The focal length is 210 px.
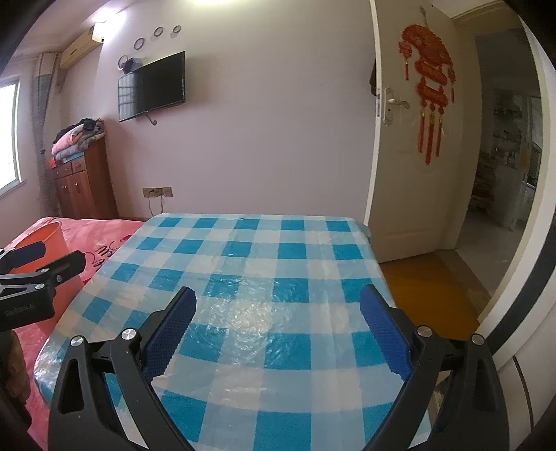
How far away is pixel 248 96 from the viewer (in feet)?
4.10

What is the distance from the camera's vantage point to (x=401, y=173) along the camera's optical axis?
1.03 meters

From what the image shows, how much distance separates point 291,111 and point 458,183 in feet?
4.33

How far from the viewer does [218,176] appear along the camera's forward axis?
1.56 meters

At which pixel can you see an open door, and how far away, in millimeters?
(410,156), 993 millimeters

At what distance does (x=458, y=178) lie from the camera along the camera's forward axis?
111.0cm

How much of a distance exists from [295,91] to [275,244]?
3.984 ft

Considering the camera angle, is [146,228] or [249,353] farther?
[146,228]

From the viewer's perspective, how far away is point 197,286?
338 mm

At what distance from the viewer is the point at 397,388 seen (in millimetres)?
172

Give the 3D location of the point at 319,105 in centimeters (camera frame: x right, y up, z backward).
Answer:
(26.5, 82.4, -123.4)

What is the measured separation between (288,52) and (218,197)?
4.015 feet

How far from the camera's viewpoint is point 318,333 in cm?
26.1

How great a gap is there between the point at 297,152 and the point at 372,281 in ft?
4.07

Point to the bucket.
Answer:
(52, 236)

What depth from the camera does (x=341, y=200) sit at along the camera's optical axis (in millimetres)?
1543

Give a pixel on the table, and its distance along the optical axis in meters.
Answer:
(261, 250), 0.436 meters

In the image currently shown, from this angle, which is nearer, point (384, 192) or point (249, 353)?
point (249, 353)

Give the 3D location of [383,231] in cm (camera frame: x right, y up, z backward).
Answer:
(63.6, -1.4, -119.6)

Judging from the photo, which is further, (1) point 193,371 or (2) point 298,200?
(2) point 298,200
